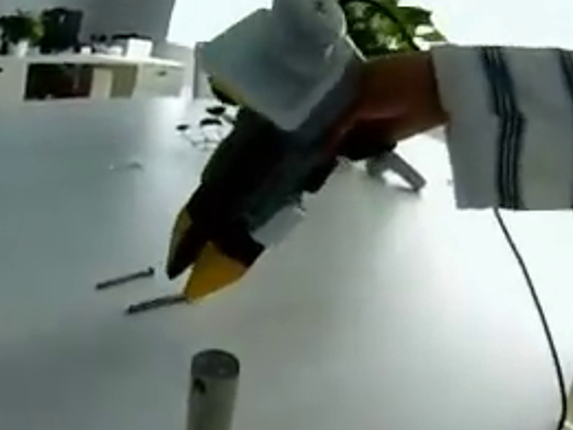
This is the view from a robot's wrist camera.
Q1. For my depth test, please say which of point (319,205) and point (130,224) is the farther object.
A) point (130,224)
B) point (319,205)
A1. B)

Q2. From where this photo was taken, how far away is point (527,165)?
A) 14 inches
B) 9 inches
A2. B)

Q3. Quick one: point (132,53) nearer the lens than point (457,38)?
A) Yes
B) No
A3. B)

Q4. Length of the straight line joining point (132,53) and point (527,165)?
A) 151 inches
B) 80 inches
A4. A)

